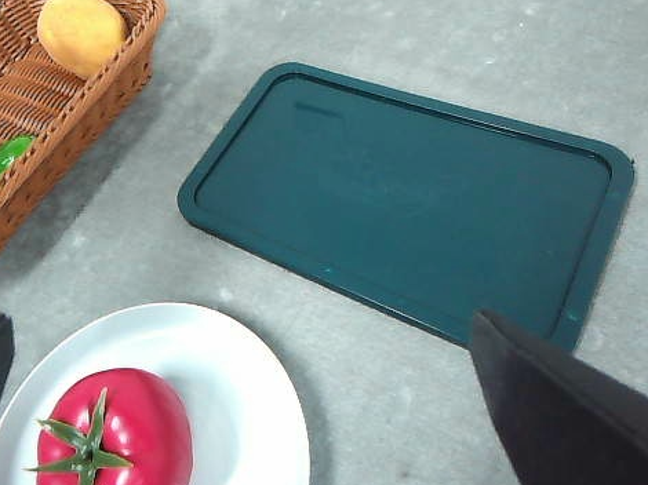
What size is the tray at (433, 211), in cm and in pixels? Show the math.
Physical span ≈ 26.5 cm
Edges: (203, 157), (604, 262)
Span in the image = √((604 - 203)² + (262 - 157)²) = 415 px
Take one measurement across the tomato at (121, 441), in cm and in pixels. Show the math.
Physical span ≈ 7.5 cm
Edges: (39, 441), (190, 441)
Span in the image = 190 - 39 = 151 px
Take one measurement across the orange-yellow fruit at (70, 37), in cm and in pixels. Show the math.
Physical span ≈ 6.1 cm
Edges: (53, 57), (104, 1)
Span in the image = √((104 - 53)² + (57 - 1)²) = 76 px
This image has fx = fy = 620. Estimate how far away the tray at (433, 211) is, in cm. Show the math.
Distance = focal length × physical span / span in the image = 620 × 26.5 / 415 = 39.6 cm
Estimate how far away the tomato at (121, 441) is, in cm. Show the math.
Distance = focal length × physical span / span in the image = 620 × 7.5 / 151 = 30.8 cm
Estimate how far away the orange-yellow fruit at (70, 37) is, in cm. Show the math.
Distance = focal length × physical span / span in the image = 620 × 6.1 / 76 = 49.8 cm
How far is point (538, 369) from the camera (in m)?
0.10
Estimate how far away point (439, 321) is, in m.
0.35
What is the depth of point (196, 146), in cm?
48.1
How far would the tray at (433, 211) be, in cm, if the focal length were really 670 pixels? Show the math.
Distance = focal length × physical span / span in the image = 670 × 26.5 / 415 = 42.8 cm
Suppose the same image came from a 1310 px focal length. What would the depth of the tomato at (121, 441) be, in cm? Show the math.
Distance = focal length × physical span / span in the image = 1310 × 7.5 / 151 = 65.1 cm
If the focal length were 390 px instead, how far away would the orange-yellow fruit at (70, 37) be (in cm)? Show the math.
Distance = focal length × physical span / span in the image = 390 × 6.1 / 76 = 31.3 cm
